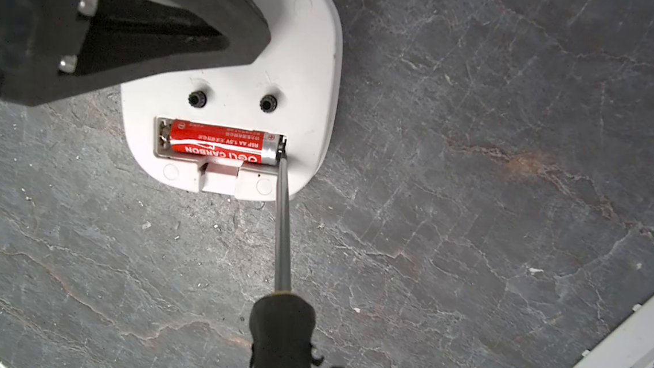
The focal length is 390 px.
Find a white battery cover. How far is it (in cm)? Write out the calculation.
Location: (631, 344)
Edges: (616, 327), (653, 367)
Apparent size = √((653 - 616)² + (367 - 327)²) = 54 px
Actual size ≈ 2.7 cm
Depth = focal length × actual size / apparent size = 390 × 2.7 / 54 = 19.5 cm
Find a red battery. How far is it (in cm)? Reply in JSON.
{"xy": [222, 143], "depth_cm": 17.0}
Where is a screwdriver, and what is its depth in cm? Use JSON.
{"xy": [282, 233], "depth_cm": 13.6}
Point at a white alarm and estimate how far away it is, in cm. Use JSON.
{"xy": [300, 47], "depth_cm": 15.2}
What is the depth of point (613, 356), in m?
0.205
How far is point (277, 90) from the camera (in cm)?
15.9
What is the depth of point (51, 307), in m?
0.250
